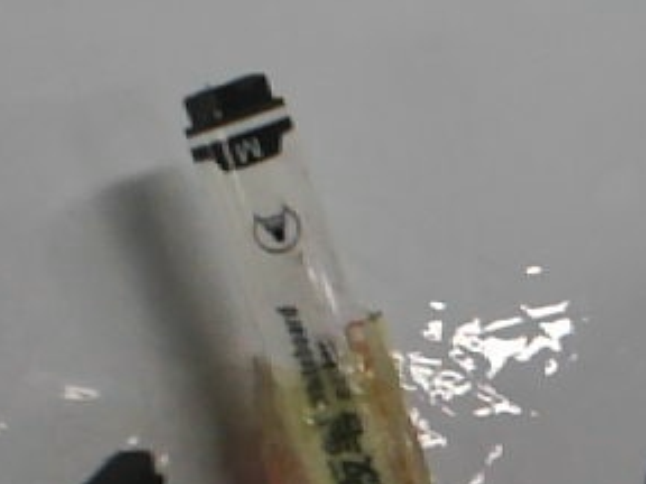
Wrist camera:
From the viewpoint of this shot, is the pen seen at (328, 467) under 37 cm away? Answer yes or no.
yes
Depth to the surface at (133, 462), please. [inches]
4.3 in
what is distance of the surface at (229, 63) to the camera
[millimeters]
184 mm
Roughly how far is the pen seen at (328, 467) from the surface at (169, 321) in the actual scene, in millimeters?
35 mm
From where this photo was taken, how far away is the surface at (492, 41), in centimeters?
21.7 cm
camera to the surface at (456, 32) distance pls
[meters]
0.212 m
